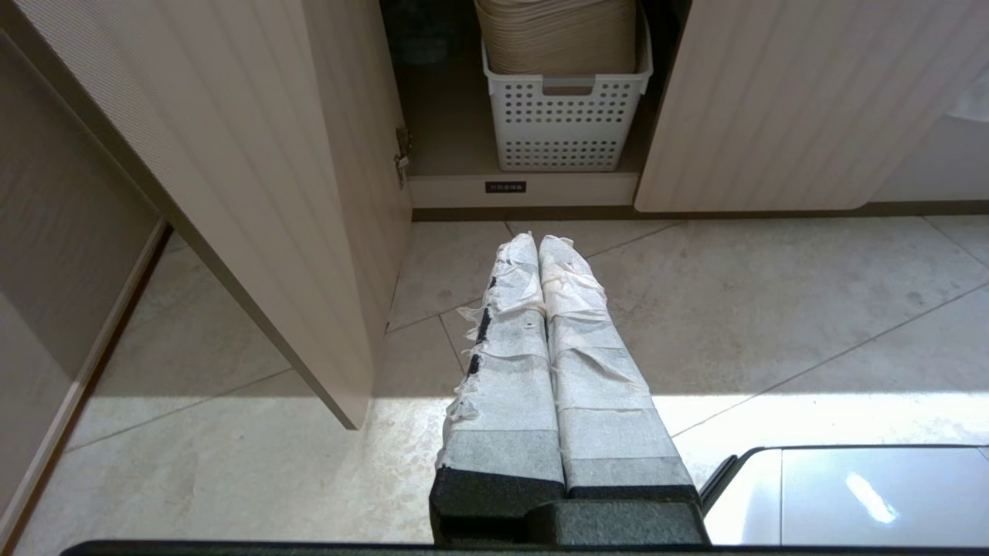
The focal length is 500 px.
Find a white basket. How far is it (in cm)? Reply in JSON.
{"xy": [561, 132], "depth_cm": 85.9}
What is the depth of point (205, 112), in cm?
35.8
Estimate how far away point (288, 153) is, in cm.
47.3
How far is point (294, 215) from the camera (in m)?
0.49
